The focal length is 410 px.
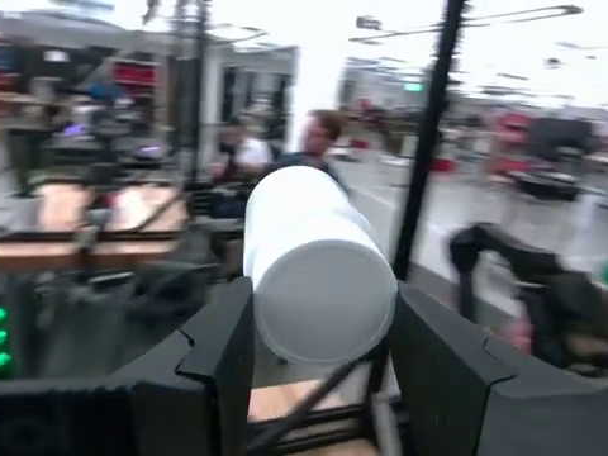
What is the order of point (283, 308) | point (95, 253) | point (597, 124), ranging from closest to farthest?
point (283, 308)
point (95, 253)
point (597, 124)

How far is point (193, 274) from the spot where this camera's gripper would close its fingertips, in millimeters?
412

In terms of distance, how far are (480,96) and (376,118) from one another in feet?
3.86

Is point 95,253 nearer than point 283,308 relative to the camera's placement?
No

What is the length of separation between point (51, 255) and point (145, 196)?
2.240 ft

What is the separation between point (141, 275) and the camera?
0.48 meters

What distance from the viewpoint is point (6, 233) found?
157.3cm

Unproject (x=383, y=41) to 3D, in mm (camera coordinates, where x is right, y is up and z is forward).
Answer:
(937, 2218, 4899)

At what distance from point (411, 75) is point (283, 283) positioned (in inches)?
205.58

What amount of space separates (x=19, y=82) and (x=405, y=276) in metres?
5.28

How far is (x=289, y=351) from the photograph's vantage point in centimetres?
9.5

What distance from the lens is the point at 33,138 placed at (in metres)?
1.73

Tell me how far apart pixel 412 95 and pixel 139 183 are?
3.61 metres

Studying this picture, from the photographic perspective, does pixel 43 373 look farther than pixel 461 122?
No

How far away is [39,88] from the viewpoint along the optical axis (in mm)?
4479

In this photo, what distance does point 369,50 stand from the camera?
4.97 meters

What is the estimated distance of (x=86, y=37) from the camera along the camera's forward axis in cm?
443.6

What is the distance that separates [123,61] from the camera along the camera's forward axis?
453.7 centimetres

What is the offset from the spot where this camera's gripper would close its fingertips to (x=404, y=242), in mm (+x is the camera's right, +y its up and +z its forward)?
(168, -6, 611)

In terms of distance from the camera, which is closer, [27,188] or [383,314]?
[383,314]

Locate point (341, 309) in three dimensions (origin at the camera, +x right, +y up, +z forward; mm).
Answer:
(9, -19, 95)

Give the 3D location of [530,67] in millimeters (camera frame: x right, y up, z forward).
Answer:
(2315, 1641, 4257)

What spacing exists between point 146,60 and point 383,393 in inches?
188.53

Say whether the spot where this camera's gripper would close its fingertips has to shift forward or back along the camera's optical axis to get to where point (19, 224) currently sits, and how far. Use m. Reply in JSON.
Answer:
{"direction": "forward", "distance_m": 1.555}

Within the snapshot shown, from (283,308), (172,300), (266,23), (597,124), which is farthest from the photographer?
(266,23)

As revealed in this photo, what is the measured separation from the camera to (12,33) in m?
4.31

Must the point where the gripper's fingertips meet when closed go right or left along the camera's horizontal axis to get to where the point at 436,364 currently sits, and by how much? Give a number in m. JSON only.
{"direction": "right", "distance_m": 0.019}
